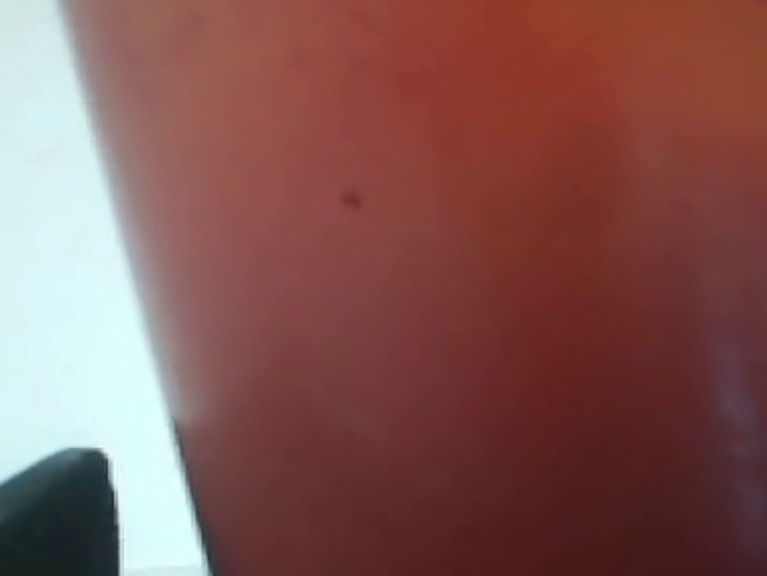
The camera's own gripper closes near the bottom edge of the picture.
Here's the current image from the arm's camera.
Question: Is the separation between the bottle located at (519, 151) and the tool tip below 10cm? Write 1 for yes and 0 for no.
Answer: 1

